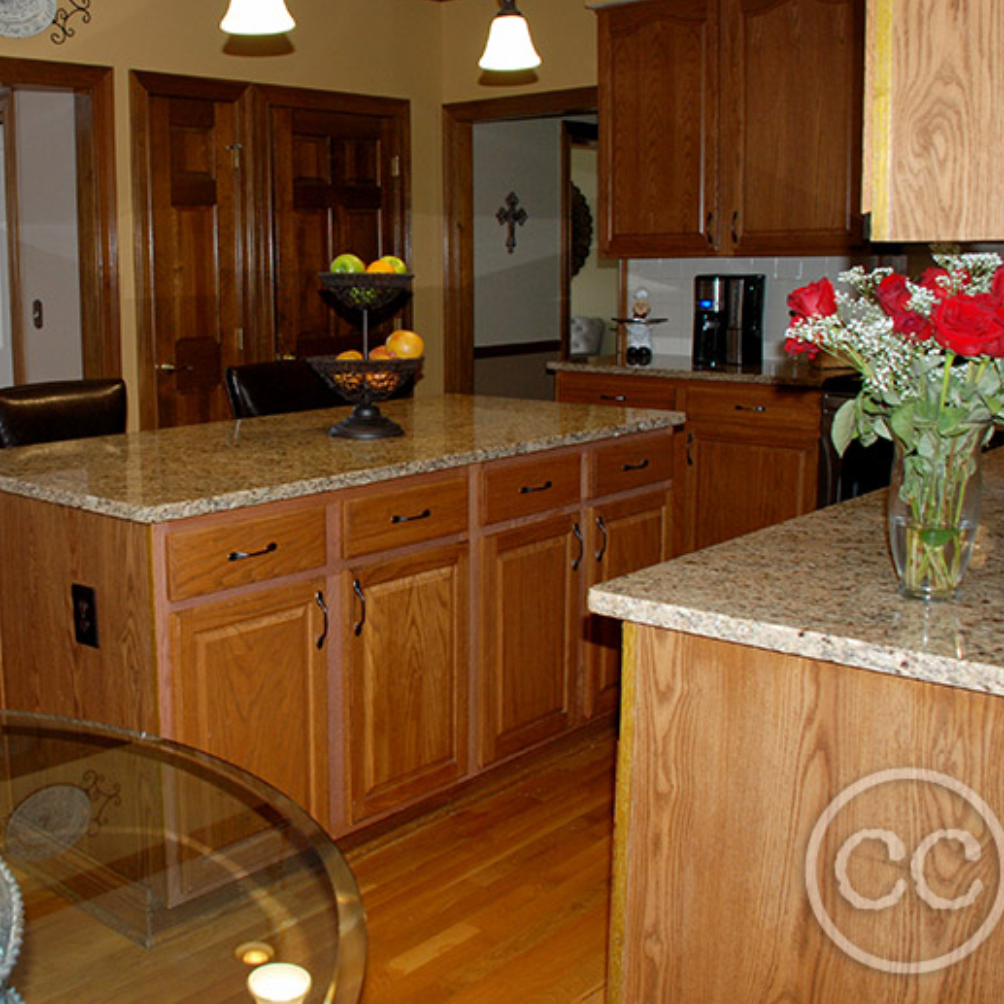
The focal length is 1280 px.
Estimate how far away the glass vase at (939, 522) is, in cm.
170.8
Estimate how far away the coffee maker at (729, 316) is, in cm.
525.8
